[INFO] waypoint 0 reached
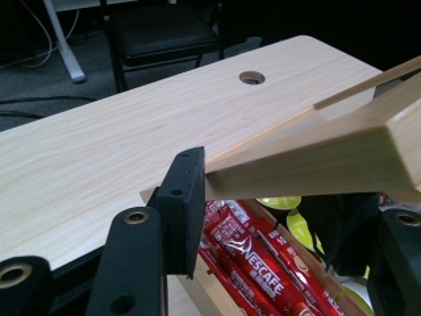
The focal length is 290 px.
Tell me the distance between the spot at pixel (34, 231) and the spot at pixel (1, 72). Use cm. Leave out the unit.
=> 182.5
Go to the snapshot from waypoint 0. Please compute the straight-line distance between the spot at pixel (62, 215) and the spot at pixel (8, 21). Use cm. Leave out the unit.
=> 155.8
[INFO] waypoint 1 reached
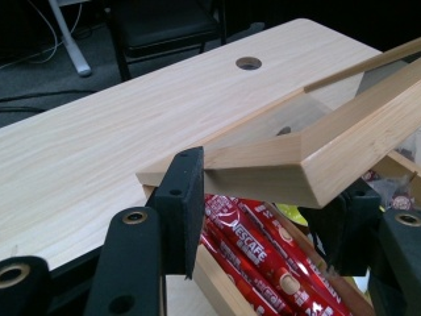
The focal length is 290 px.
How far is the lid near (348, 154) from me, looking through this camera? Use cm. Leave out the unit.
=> 6.9
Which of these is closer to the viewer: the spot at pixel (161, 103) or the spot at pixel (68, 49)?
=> spot at pixel (161, 103)
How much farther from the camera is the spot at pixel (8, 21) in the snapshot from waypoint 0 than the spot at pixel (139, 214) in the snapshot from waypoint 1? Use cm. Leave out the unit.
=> 137.4
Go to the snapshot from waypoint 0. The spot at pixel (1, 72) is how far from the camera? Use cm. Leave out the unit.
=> 172.6
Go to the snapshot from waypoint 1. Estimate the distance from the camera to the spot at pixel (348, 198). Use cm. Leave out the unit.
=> 7.2
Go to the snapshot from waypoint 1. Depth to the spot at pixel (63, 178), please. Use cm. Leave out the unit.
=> 37.4
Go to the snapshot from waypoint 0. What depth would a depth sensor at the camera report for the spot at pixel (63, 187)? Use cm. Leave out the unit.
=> 35.5
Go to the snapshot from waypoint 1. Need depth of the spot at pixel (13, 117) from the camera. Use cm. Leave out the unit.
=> 146.4
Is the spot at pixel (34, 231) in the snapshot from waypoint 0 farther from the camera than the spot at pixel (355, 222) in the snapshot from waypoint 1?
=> yes
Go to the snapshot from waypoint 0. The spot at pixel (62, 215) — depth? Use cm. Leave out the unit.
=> 32.8
